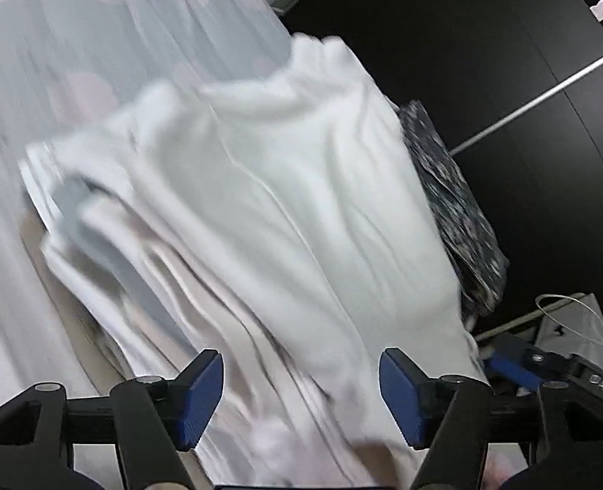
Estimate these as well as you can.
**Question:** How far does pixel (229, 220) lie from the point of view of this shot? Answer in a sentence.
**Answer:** Measured from the camera, pixel (229, 220) is 0.7 feet away.

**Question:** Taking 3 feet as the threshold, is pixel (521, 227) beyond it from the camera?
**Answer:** Yes.

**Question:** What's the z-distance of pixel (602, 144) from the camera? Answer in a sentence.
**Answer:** In camera coordinates, pixel (602, 144) has a depth of 3.9 feet.

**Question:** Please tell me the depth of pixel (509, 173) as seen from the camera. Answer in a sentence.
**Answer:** Pixel (509, 173) appears at a camera distance of 4.6 feet.

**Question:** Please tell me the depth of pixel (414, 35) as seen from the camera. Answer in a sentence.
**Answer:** Measured from the camera, pixel (414, 35) is 4.8 feet away.

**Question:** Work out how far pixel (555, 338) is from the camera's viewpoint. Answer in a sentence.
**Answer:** The z-distance from the camera to pixel (555, 338) is 3.0 feet.

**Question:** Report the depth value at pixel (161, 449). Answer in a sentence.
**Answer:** The camera's distance to pixel (161, 449) comes out to 0.2 feet.

